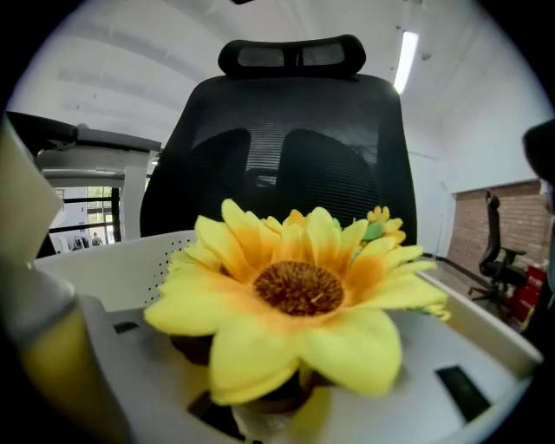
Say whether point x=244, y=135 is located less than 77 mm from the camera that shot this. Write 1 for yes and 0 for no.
0
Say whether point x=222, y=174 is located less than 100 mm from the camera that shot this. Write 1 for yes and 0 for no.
0
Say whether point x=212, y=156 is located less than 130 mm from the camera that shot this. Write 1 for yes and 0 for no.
0
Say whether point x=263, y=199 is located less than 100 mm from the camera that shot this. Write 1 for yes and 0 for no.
0
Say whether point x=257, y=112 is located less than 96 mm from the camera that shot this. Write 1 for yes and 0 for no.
0
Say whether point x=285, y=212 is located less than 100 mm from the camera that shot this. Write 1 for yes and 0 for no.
0
